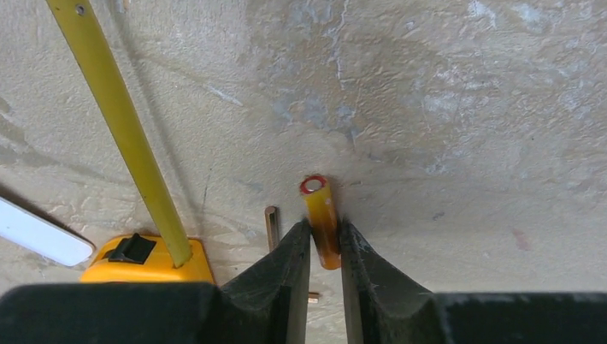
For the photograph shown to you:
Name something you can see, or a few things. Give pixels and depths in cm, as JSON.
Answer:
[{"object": "thin metal pin", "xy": [273, 222], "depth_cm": 15.1}]

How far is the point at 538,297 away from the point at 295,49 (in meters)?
0.090

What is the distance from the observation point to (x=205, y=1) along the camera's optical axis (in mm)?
100

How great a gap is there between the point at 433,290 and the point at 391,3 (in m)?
0.130

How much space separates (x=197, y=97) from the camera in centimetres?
12.0

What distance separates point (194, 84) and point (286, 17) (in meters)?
0.037

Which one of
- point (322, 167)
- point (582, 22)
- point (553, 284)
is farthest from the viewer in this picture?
point (553, 284)

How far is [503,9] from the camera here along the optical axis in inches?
3.54

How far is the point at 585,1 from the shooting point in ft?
0.281

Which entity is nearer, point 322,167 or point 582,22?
point 582,22

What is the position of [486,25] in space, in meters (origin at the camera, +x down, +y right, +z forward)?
(-0.038, 0.048, 0.093)

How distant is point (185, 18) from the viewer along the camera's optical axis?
0.342 ft

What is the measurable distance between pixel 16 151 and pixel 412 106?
0.482 ft

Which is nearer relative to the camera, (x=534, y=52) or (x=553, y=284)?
(x=534, y=52)

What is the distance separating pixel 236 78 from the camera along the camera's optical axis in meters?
0.114

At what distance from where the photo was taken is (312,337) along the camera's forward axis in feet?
0.699

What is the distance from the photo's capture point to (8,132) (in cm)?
14.2

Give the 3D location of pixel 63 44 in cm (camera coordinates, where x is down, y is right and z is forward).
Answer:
(-3.8, -7.2, 11.5)
